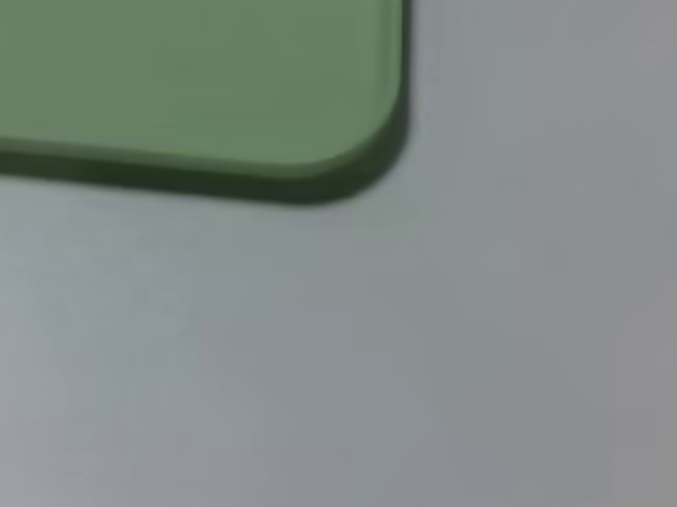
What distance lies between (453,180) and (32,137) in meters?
0.12

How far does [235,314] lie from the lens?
384mm

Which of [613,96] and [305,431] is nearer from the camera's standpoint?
[305,431]

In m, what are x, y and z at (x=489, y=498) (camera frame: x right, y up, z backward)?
(0.037, -0.060, -0.371)

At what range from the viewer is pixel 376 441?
1.224 feet

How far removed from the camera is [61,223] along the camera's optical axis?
38.9 cm

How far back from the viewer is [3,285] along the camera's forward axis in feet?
1.24

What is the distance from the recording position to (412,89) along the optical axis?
424 mm

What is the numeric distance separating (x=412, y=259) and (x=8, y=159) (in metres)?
0.11

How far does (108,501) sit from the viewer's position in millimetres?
356

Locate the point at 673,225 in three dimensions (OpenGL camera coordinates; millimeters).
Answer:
(92, 8, -413)

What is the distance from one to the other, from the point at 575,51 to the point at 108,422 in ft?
0.58

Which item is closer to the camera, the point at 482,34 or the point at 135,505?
the point at 135,505

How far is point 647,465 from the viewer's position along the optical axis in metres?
0.38

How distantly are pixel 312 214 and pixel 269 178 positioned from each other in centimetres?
1.5

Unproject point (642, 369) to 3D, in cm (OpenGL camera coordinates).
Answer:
(7.8, -3.0, -39.2)

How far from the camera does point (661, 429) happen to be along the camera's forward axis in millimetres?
385

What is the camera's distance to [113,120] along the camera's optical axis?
0.40 m

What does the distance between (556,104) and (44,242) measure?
0.15m

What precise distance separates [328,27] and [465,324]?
0.10 meters

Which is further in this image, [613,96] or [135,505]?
[613,96]
